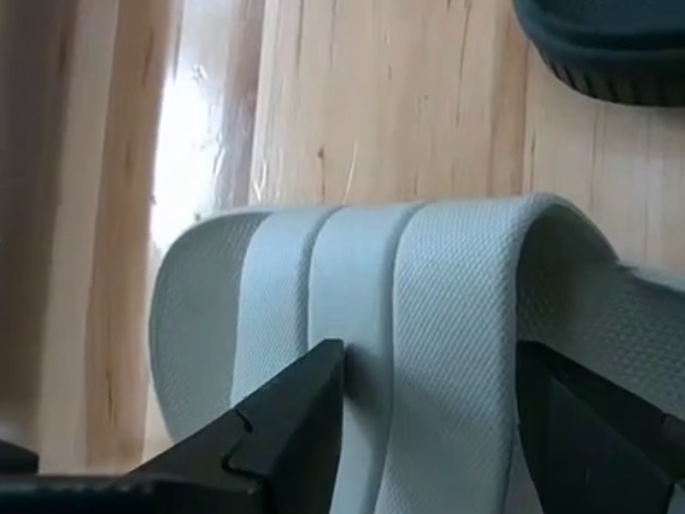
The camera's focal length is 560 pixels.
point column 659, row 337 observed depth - 11.5 centimeters.
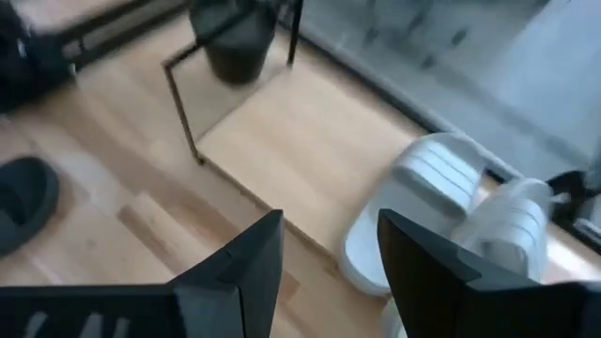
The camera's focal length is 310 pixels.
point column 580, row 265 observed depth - 44.2 centimeters.
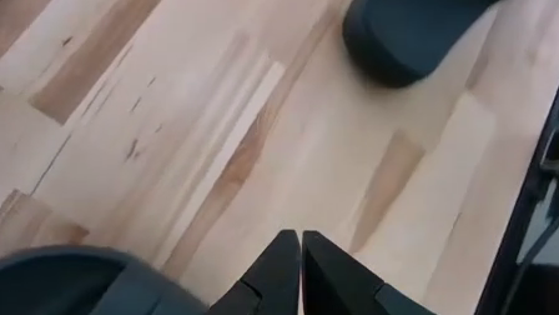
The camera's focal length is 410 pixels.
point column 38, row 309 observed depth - 18.4 centimeters.
